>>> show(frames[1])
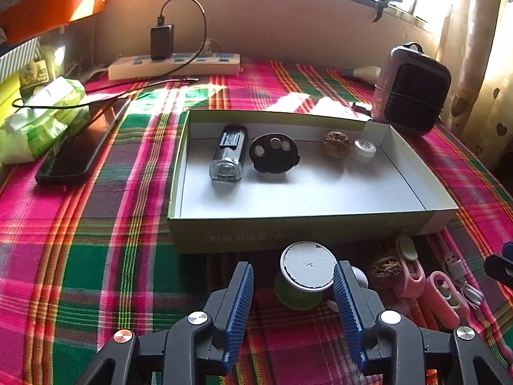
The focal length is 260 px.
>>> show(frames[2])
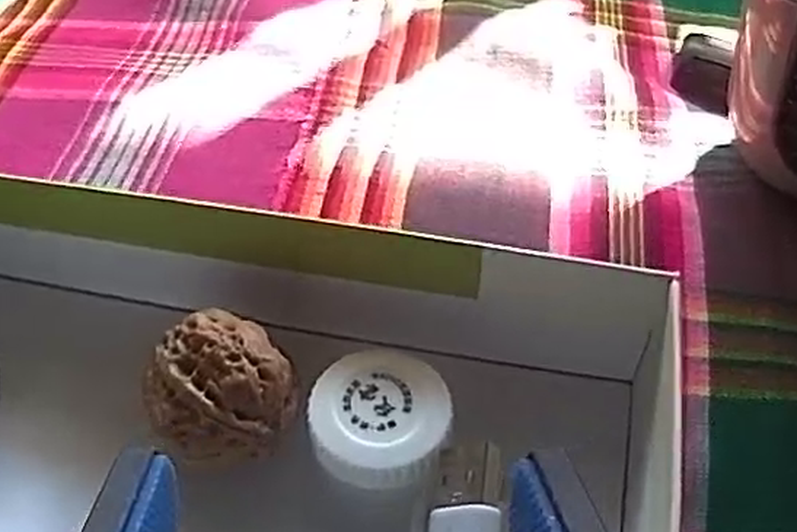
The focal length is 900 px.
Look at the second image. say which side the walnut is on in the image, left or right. left
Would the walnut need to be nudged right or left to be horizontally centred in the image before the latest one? left
